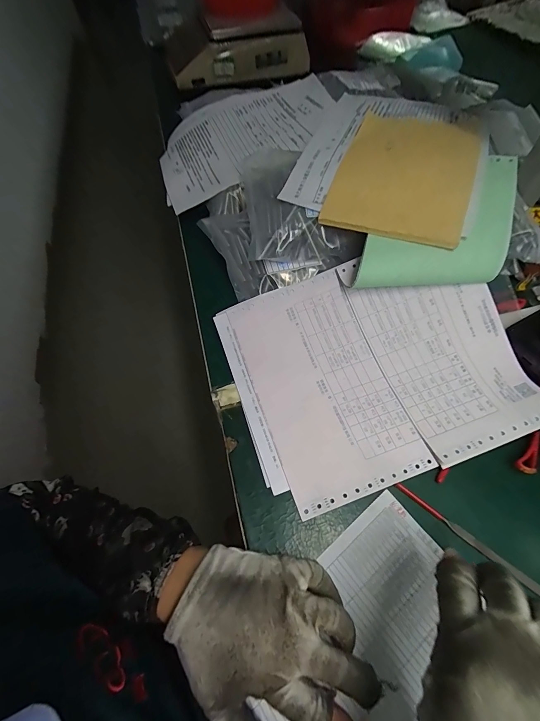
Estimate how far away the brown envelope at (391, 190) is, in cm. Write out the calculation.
Edge pixels: (340, 163), (474, 190)
True size ≈ 15.8 cm
Apparent size = √((474 − 340)² + (190 − 163)²) = 137 px
Focal length ≈ 310 px
Depth = focal length × true size / apparent size = 310 × 15.8 / 137 = 35.8 cm
